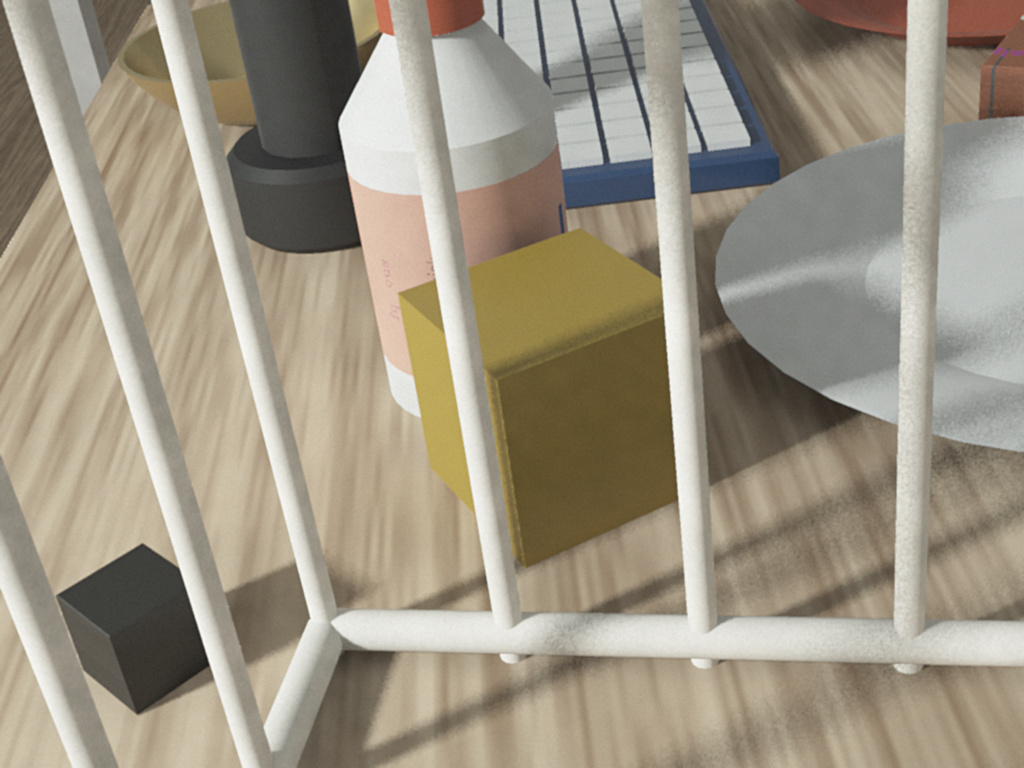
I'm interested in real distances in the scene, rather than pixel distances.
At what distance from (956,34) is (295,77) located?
291mm

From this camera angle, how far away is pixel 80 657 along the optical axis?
1.164ft

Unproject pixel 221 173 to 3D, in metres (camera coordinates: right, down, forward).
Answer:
(-0.058, -0.042, 0.285)

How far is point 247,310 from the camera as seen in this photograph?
0.985 feet

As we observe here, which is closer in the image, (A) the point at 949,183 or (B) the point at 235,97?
(A) the point at 949,183

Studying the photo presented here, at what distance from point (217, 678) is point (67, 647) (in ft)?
0.23

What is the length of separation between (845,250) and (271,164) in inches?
8.44

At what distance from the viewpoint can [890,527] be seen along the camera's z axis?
368 mm

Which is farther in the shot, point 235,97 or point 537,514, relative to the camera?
point 235,97

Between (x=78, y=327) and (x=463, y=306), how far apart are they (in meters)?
0.27

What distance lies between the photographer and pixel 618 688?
33.0 cm

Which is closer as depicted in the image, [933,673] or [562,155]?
[933,673]

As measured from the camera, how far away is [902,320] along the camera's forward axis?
0.28m

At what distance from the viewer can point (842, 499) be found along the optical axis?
1.247 feet

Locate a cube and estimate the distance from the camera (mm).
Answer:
[135, 627], 334 mm

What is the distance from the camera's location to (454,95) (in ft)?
1.27

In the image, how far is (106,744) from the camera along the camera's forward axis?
0.23 m

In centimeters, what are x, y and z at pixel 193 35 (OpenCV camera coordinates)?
(-6.1, -6.6, 27.1)
